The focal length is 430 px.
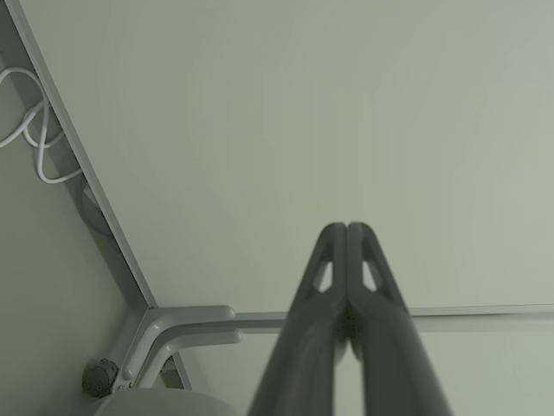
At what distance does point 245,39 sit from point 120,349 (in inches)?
27.87

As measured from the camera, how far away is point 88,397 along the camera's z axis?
2.861 ft

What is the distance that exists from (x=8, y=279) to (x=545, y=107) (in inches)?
33.72

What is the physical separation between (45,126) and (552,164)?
849 millimetres

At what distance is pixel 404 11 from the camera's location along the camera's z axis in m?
0.549

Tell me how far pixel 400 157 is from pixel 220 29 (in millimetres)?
330

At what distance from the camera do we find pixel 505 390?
944 mm

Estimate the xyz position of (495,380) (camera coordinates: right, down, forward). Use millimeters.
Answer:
(513, 410, 929)

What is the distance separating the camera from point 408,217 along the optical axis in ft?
2.424

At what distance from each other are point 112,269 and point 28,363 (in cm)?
26.2

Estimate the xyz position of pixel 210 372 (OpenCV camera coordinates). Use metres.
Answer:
(-0.160, 0.409, 1.107)

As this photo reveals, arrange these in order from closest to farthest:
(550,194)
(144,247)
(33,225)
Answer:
1. (550,194)
2. (33,225)
3. (144,247)

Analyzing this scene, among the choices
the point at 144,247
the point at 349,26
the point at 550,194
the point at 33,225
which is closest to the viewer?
the point at 349,26

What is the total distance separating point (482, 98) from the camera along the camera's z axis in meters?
0.593

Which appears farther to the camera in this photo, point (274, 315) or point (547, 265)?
point (274, 315)

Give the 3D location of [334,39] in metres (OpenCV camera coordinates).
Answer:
(0.081, -0.237, 0.589)

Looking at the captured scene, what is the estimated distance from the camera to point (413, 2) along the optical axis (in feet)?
1.773

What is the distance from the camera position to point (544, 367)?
87.6 cm

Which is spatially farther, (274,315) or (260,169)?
(274,315)

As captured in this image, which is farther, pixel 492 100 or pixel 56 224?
pixel 56 224

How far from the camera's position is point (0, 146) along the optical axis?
0.706 meters

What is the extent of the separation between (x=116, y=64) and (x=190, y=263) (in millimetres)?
394

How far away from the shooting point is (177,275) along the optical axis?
0.913 m
